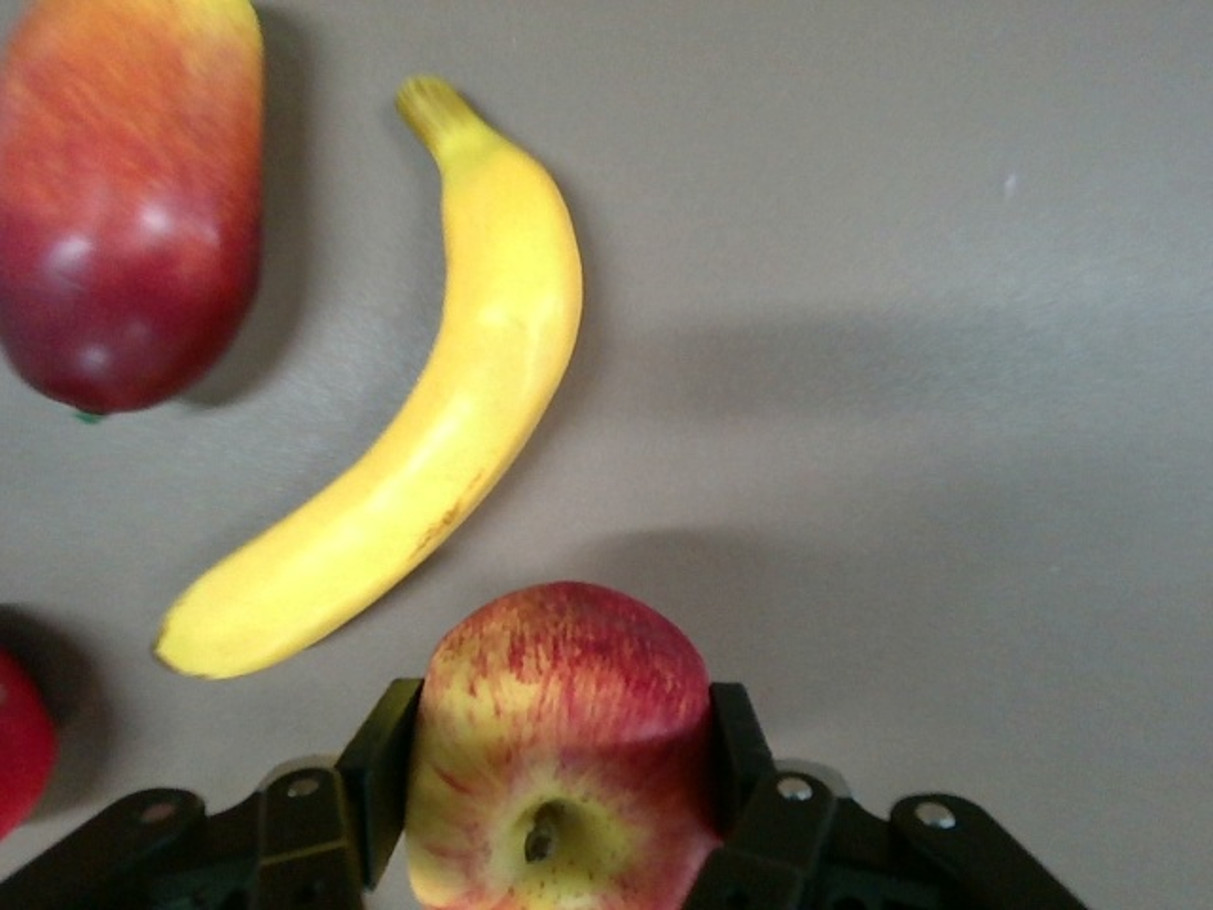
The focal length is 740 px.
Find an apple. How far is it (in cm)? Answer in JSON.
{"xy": [561, 759], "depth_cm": 13.0}
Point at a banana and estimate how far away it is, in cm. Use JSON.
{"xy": [313, 569], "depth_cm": 20.3}
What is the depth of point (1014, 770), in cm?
24.7
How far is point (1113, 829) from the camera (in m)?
0.249
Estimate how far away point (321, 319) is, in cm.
23.1
